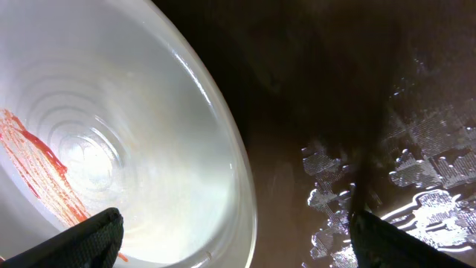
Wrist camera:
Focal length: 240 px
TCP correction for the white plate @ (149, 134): Left by 4.1 cm / up by 2.3 cm
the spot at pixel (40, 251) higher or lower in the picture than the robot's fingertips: Lower
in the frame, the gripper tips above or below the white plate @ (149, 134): Below
